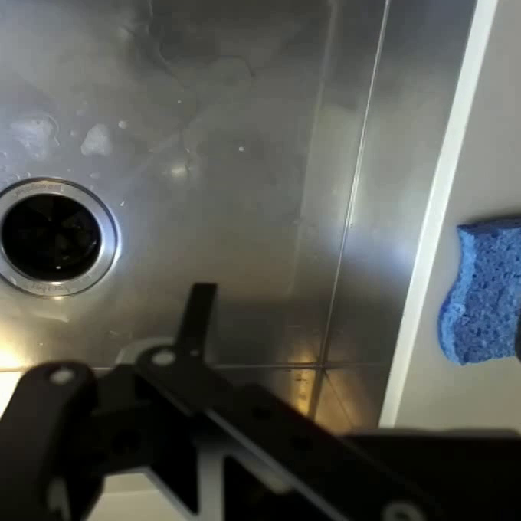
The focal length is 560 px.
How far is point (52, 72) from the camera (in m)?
0.459
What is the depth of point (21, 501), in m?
0.079
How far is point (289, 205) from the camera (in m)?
0.550
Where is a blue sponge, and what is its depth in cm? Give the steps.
Pixel: (507, 242)
Opposite edges: (479, 361), (508, 218)
Span in the image = √((508 − 479)² + (361 − 218)²) = 146 px
Physical span ≈ 10.4 cm
Distance from the camera = focal length × physical span ÷ span in the image = 560 × 10.4 ÷ 146 = 39.9 cm
